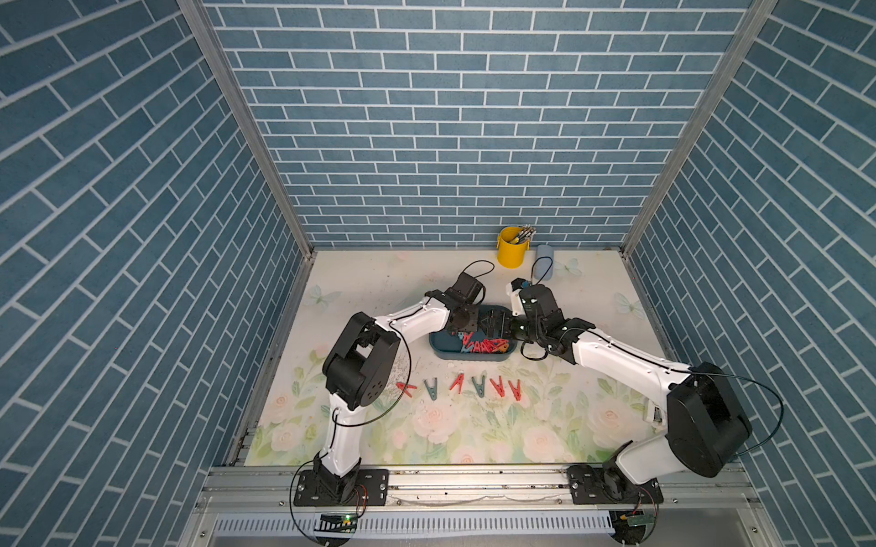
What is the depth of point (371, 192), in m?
1.08
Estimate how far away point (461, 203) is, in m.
1.12
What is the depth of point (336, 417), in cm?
57.4
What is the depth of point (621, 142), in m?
0.96
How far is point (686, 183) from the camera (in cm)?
96.2
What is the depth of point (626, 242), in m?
1.24
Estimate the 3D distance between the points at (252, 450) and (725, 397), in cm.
95.6
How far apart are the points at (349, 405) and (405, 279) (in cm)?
63.8
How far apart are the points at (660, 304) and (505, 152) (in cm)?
69.8
